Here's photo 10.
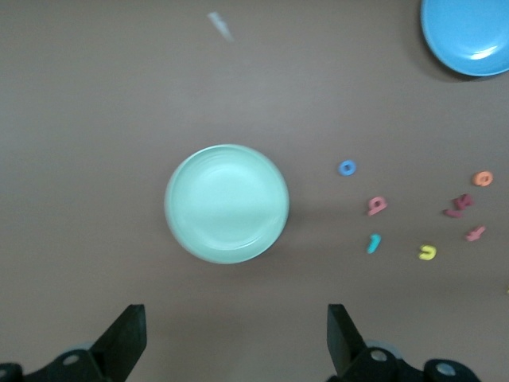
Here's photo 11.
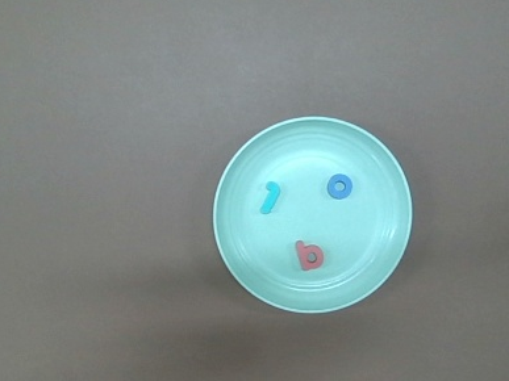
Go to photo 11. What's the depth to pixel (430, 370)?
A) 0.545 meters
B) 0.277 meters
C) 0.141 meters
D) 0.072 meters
A
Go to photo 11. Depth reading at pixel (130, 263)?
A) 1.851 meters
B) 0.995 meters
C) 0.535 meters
C
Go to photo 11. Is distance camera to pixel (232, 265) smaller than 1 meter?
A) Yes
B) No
A
